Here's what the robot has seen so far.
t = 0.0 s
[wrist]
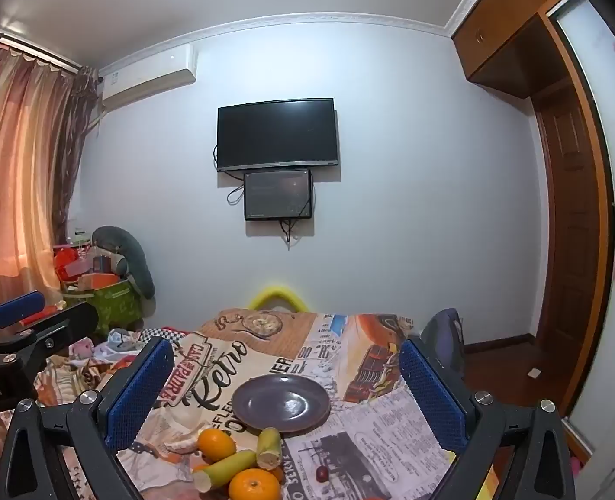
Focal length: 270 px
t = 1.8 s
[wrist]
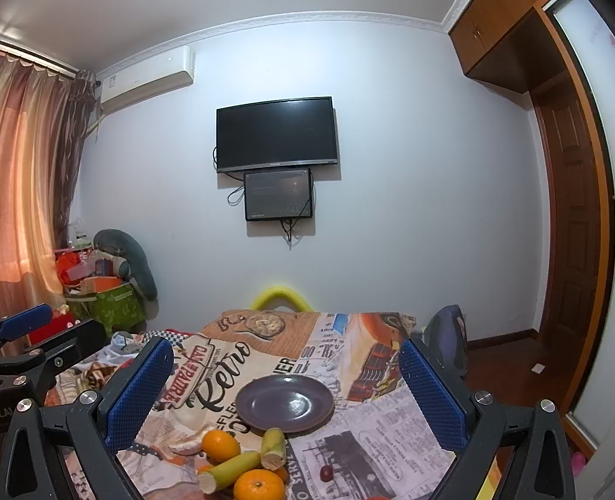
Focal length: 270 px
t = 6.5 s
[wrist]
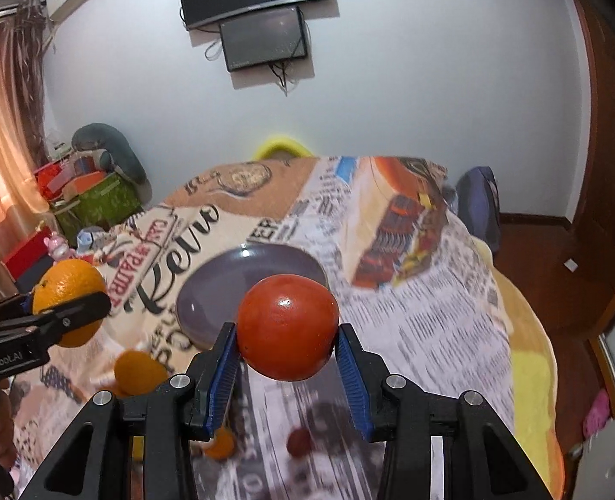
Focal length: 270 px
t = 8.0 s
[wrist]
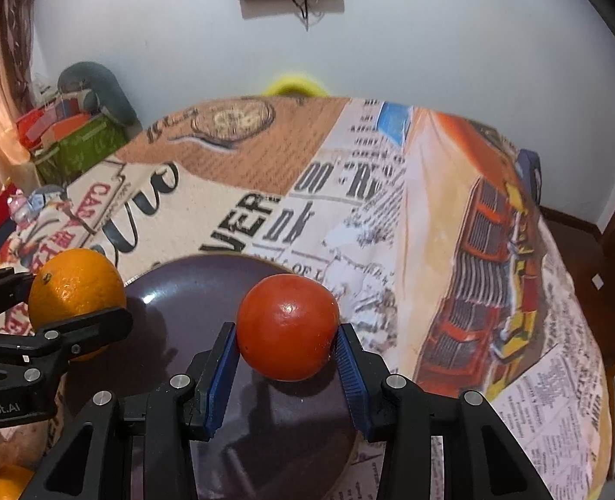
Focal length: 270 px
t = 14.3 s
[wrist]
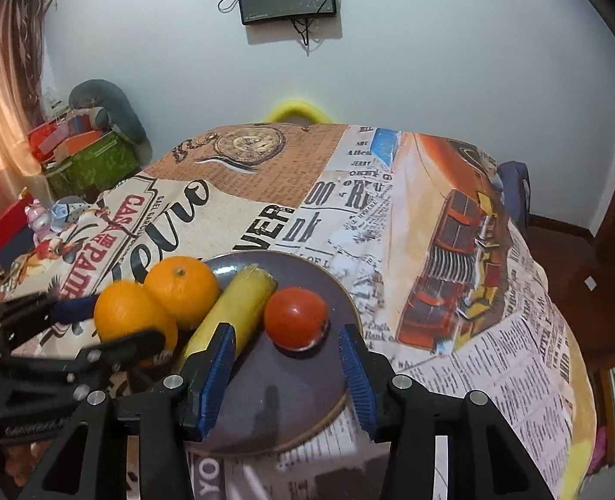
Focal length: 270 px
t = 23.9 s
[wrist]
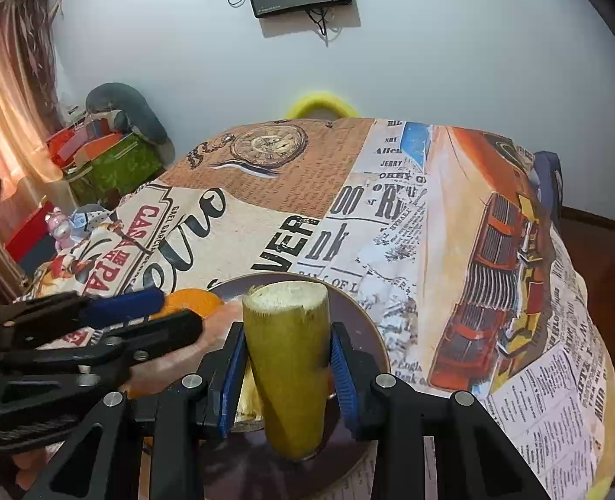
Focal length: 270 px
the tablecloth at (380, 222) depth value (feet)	1
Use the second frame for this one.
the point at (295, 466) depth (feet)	1
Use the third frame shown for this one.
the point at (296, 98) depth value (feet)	4
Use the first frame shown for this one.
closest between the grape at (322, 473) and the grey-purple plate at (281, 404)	grape
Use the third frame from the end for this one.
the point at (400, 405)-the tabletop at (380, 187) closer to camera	point at (400, 405)
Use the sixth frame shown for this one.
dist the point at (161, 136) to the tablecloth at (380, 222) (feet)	5
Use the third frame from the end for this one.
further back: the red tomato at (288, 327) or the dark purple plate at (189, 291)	dark purple plate
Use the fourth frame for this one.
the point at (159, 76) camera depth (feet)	3
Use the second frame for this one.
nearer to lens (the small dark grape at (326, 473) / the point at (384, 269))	small dark grape at (326, 473)
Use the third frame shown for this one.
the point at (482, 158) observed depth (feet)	4
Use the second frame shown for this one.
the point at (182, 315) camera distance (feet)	5
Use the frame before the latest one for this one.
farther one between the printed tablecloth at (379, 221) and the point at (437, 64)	point at (437, 64)
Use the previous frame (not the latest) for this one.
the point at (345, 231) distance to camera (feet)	1
